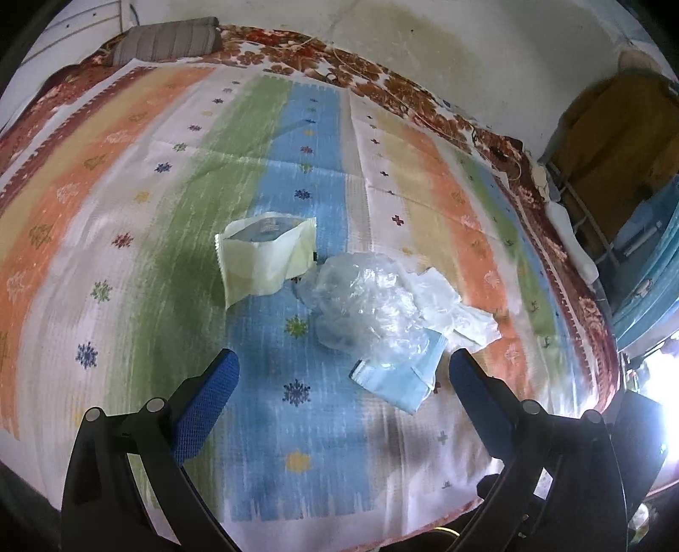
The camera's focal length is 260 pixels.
If a divider were set up midway between the pale yellow pouch and the blue face mask, which compartment would the blue face mask end up in, from the camera's view: right or left?
Options: right | left
right
If a strip of tape covers one side edge of the picture far enough to hide the pale yellow pouch but not the blue face mask, which edge is it on: left or right?
Options: left | right
left
Which of the pale yellow pouch or the blue face mask survives longer if the picture is cropped downward from its top?
Options: the pale yellow pouch | the blue face mask
the blue face mask
